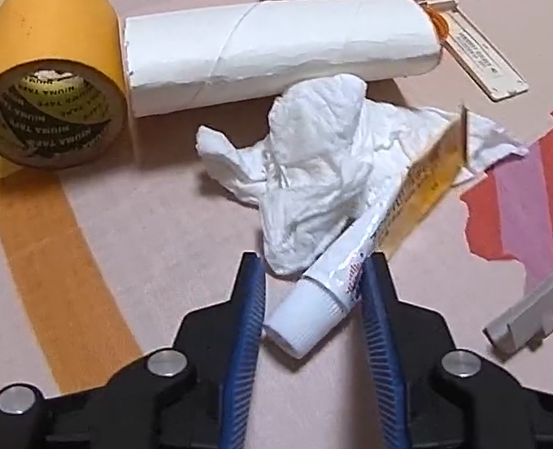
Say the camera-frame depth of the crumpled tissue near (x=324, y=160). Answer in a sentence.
The camera is separated from the crumpled tissue near (x=324, y=160) by 137mm.
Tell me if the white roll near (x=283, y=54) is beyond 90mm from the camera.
yep
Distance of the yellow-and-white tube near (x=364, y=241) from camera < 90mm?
nope
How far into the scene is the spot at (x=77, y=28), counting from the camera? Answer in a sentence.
The estimated depth of the spot at (x=77, y=28) from the camera is 126mm.
